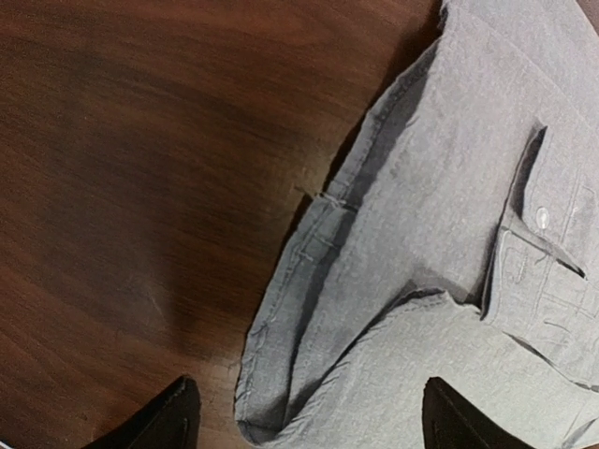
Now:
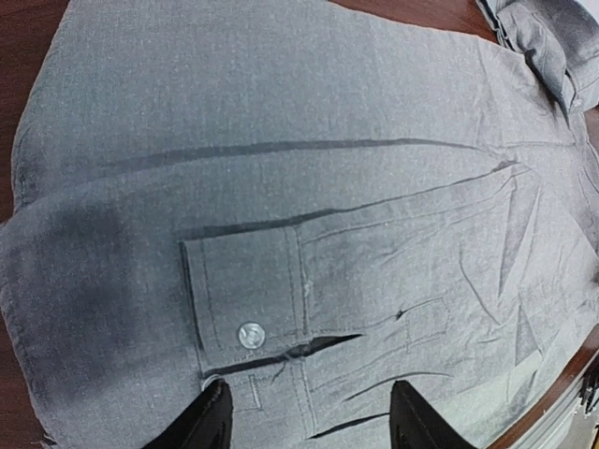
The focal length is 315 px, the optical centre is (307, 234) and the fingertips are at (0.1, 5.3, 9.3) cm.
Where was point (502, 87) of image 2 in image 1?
out of view
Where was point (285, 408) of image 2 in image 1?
[529, 294]
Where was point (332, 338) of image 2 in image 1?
[566, 260]
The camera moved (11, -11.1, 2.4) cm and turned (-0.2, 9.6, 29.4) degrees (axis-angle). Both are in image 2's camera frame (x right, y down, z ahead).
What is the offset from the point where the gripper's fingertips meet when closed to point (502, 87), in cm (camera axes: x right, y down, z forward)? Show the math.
Same point in image 1: out of view, so can't triangulate
Estimated depth ≈ 21.0 cm
Right of the camera ≈ 16.3 cm
Down from the camera ≈ -12.3 cm
From the fingertips = (right, down, depth) - fingertips = (16.3, -12.3, 21.0) - (0.1, 5.3, 9.3) = (16.2, -17.6, 11.7) cm
Between the fingers? no
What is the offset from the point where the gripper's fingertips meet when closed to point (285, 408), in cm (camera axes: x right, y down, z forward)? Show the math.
Same point in image 1: (529, 294)
Lens distortion: too large to triangulate
Estimated depth ≈ 14.0 cm
Right of the camera ≈ -1.1 cm
Down from the camera ≈ 8.6 cm
From the fingertips = (right, down, depth) - fingertips = (-1.1, 8.6, 14.0) - (0.1, 5.3, 9.3) = (-1.2, 3.3, 4.7) cm
Between the fingers? no
